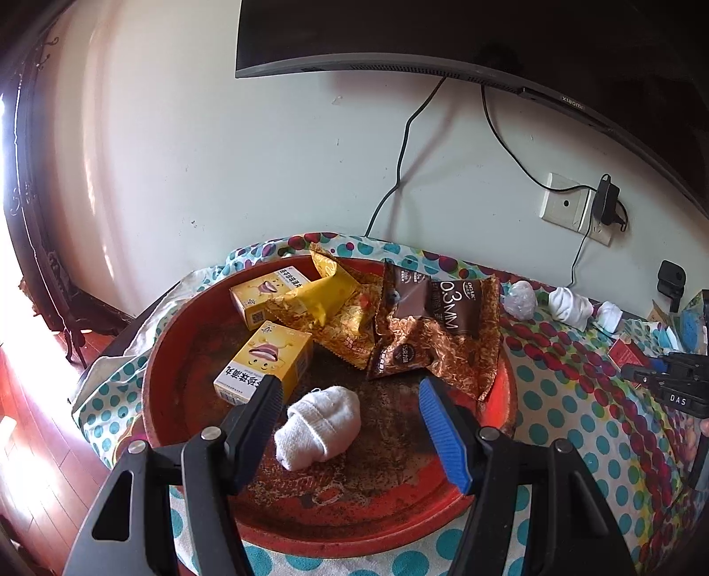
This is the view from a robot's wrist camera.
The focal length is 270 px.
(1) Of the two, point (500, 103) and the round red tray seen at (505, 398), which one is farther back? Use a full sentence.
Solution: Of the pair point (500, 103) and the round red tray seen at (505, 398), the one farther out is point (500, 103).
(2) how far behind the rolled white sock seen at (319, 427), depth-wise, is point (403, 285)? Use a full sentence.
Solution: The depth of point (403, 285) minus the depth of the rolled white sock seen at (319, 427) comes out to 8 cm.
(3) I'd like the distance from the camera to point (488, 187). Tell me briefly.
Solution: In camera coordinates, point (488, 187) has a depth of 37 cm.
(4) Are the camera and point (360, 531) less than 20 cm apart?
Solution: Yes
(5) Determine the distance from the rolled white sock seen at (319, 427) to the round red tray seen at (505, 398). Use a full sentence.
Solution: A straight line from the rolled white sock seen at (319, 427) to the round red tray seen at (505, 398) would be 15 cm long.
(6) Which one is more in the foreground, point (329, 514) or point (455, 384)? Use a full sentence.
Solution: Point (329, 514) and point (455, 384) differ in depth, and the closer of them is point (329, 514).
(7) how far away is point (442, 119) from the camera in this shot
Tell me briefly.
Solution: The camera sees point (442, 119) at a depth of 33 cm.
